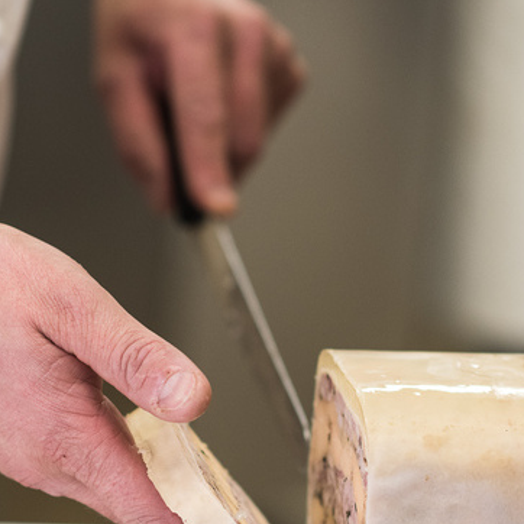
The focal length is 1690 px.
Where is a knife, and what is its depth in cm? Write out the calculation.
Pixel: (238, 296)
Edge pixels: (157, 99), (307, 449)
Apparent size = sqrt((307 - 157)^2 + (449 - 99)^2) = 381 px
True size: about 15.1 cm
Depth = focal length * true size / apparent size = 1690 * 15.1 / 381 = 67.0 cm
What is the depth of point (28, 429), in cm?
51.2
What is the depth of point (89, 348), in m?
0.49
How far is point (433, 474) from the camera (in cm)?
48.4
